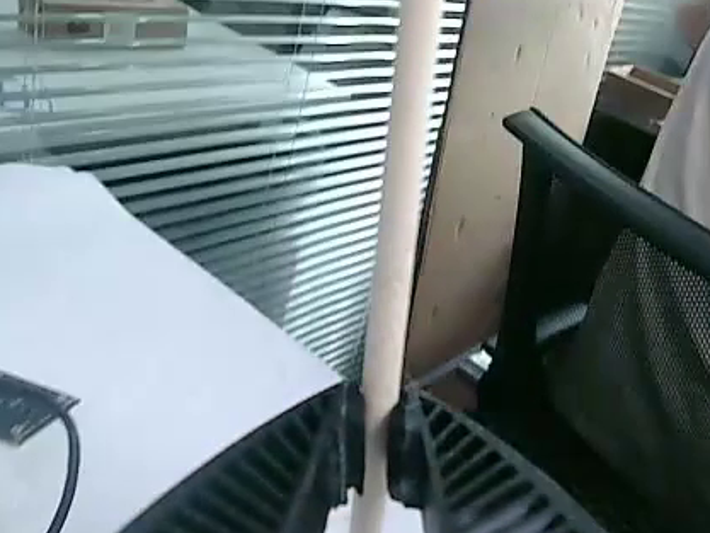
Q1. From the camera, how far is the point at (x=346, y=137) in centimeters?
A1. 93.4

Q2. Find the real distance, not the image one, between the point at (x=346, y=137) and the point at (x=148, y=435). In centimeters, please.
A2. 55.1

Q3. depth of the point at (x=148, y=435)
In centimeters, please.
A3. 45.9

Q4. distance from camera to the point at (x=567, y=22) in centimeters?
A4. 91.3

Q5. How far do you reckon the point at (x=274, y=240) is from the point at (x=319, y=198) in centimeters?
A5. 7.9

